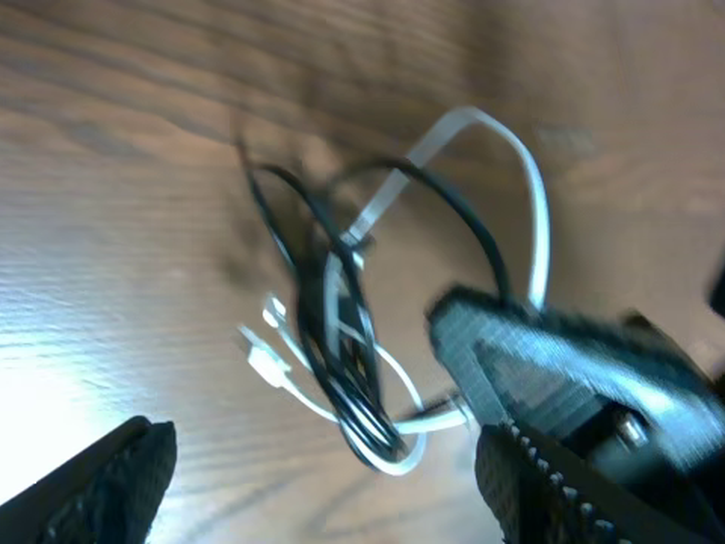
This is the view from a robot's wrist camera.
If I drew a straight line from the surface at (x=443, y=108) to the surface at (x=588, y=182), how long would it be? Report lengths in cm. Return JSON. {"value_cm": 18.1}
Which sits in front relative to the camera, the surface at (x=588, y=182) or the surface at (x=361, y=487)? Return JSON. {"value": "surface at (x=361, y=487)"}
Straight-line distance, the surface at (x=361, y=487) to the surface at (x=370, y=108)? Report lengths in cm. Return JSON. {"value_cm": 24.5}
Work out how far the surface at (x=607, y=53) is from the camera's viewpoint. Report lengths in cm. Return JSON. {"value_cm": 40.6}
